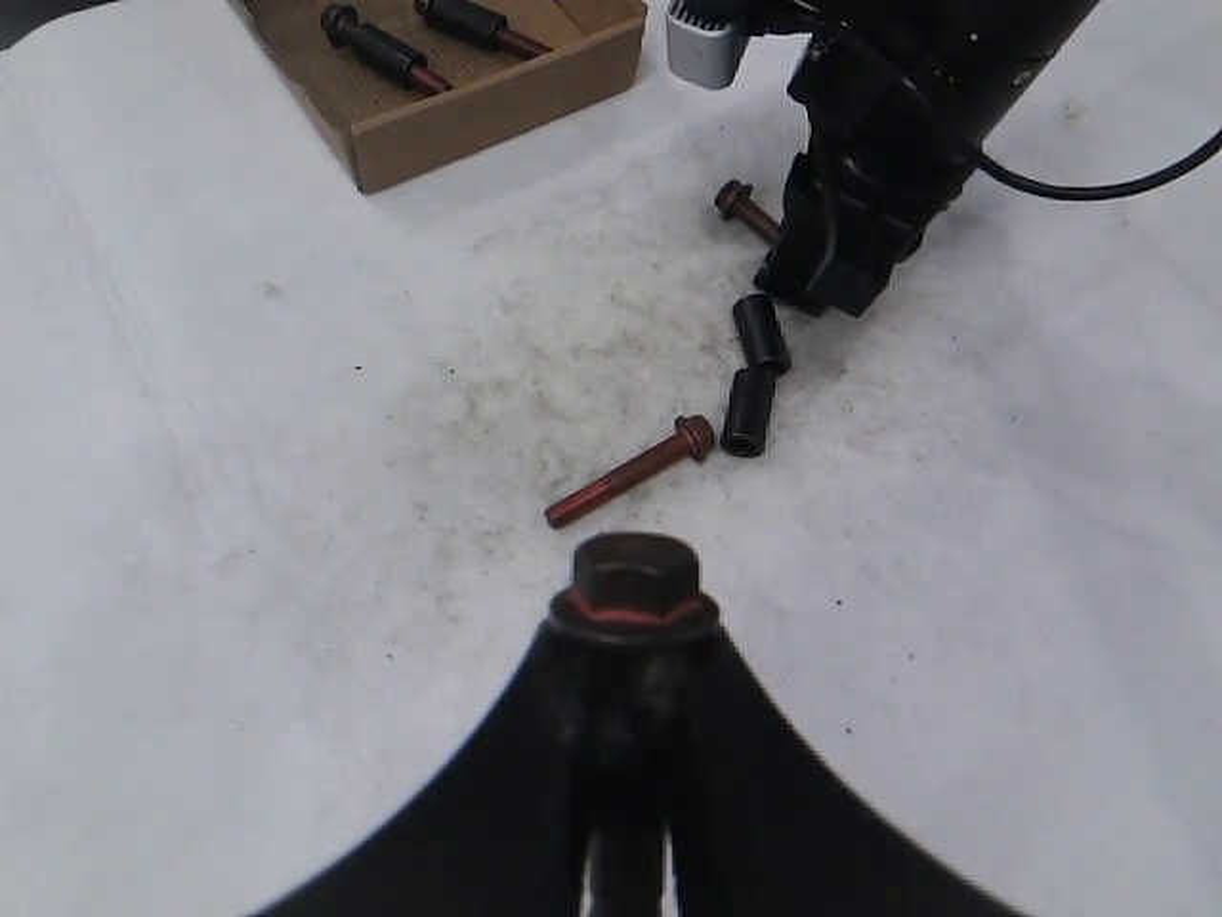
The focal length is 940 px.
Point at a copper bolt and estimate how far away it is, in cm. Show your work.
Pixel: (694, 440)
Opposite edges: (549, 507), (713, 428)
Size in the image = sqrt((713 - 549)**2 + (507 - 428)**2) = 182 px
True size ~ 7.2 cm
Depth = focal length * true size / size in the image = 940 * 7.2 / 182 = 37.2 cm
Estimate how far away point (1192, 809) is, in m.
0.33
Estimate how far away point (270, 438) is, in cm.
36.9
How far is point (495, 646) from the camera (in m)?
0.34
